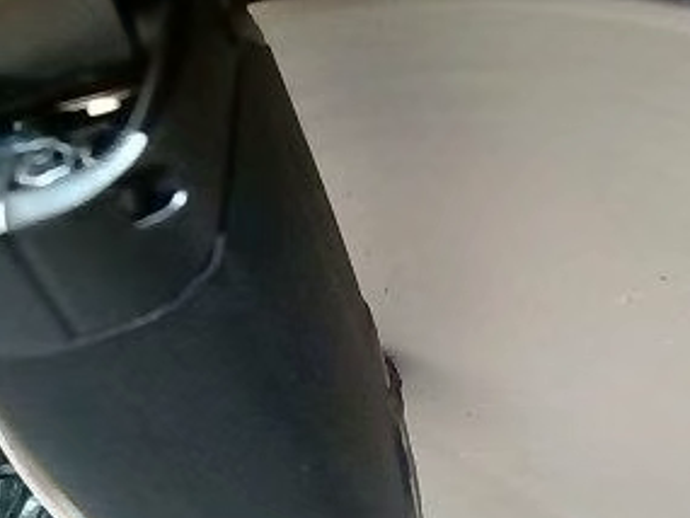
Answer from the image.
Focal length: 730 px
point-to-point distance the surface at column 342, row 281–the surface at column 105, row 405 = 25 millimeters.
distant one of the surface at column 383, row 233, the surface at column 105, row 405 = The surface at column 383, row 233.
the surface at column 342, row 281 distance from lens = 75 millimeters.
